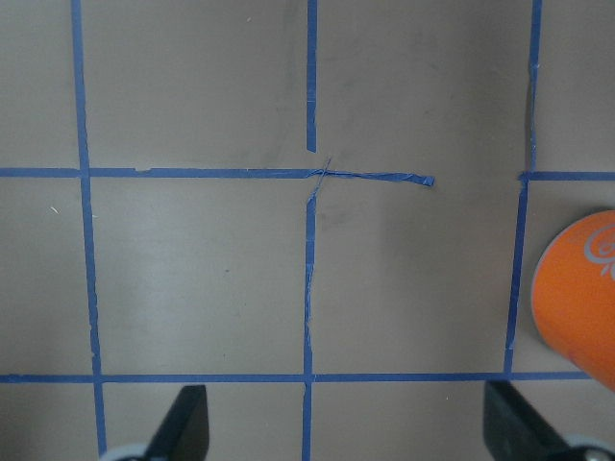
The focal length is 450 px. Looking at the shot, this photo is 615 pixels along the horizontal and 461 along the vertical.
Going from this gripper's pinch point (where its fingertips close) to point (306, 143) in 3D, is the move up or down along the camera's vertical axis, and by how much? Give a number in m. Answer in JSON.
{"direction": "up", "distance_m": 0.154}

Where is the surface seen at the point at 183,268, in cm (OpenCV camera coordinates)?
(-14.2, 4.1, 50.4)

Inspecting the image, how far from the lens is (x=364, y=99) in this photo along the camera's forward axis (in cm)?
47.9

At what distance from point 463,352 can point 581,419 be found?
0.593 ft

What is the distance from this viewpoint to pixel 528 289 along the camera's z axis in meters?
0.522

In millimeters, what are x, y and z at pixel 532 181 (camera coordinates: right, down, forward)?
(251, -56, 500)

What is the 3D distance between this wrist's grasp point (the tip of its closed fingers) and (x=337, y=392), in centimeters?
39.9

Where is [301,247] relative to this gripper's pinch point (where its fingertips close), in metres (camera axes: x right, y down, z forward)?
(-0.021, -0.040, 0.344)

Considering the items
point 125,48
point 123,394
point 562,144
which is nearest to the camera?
point 125,48

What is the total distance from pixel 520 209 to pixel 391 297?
17.6 centimetres

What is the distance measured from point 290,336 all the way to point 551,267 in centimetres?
29.6

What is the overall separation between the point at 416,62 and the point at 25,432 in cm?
62.2

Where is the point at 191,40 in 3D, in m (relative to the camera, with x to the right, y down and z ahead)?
(-0.122, -0.199, 0.464)

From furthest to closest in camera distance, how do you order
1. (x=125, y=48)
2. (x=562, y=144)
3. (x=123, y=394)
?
(x=123, y=394) > (x=562, y=144) > (x=125, y=48)

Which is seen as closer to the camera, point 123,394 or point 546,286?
point 546,286

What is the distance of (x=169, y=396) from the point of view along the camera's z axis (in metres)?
0.529

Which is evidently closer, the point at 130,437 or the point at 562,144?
the point at 562,144

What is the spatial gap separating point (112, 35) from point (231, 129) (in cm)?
15.3

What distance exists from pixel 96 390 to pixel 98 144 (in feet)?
0.939

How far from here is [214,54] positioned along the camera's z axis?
18.37 inches

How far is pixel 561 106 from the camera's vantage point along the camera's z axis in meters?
0.487

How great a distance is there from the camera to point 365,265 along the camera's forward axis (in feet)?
1.674

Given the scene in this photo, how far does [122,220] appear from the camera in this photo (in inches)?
19.38

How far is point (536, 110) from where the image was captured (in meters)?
0.487

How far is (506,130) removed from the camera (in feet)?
1.606

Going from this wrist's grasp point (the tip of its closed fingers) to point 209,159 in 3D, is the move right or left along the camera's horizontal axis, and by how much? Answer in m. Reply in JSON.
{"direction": "left", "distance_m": 0.119}

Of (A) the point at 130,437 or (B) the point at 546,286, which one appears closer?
(B) the point at 546,286
